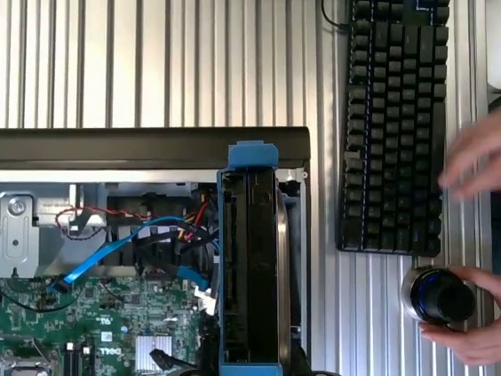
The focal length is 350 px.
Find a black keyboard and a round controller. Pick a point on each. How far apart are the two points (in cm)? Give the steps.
Black keyboard: pixel (394, 142), depth ≈ 42.5 cm
Round controller: pixel (436, 297), depth ≈ 39.9 cm
Difference in the image plane ≈ 18.7 cm
Depth difference = 42.5 − 39.9 = 2.6 cm
Total distance = √(difference in the image plane² + depth difference²) = √(18.7² + 2.6²) = 18.9 cm
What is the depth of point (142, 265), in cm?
36.5
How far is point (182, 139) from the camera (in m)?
0.29
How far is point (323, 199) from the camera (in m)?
0.46
